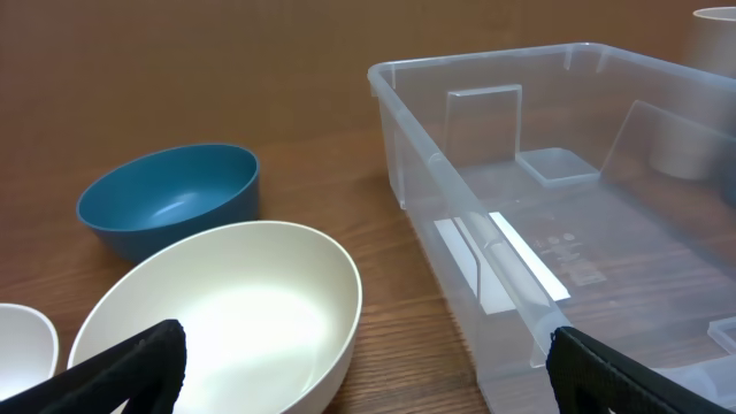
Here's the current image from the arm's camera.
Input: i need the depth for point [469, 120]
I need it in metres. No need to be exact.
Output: 0.46 m
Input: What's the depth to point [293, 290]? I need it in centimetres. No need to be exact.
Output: 30 cm
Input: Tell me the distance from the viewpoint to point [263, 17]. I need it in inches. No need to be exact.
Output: 21 in
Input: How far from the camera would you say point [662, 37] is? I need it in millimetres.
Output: 665 mm
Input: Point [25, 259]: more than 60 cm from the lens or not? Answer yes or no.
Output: no
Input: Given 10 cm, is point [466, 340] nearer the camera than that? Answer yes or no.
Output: no
